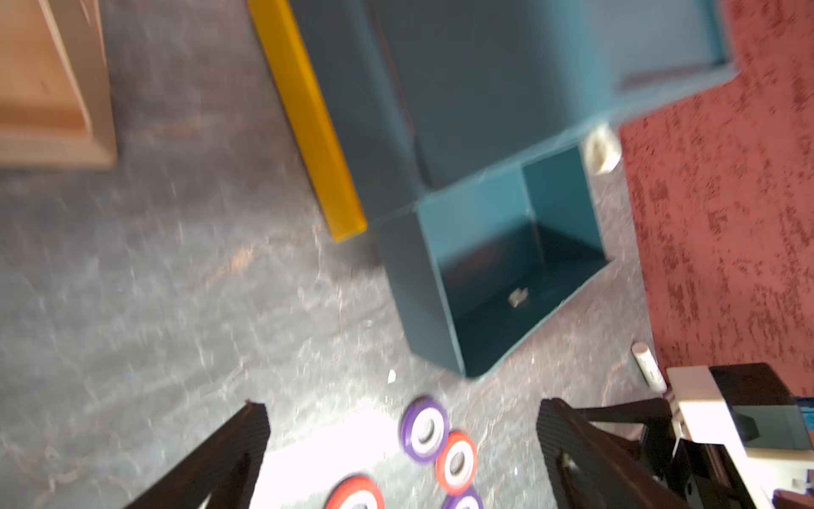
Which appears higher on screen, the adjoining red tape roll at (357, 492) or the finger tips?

The finger tips

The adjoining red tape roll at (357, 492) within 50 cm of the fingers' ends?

Yes

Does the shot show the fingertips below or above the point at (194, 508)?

Above

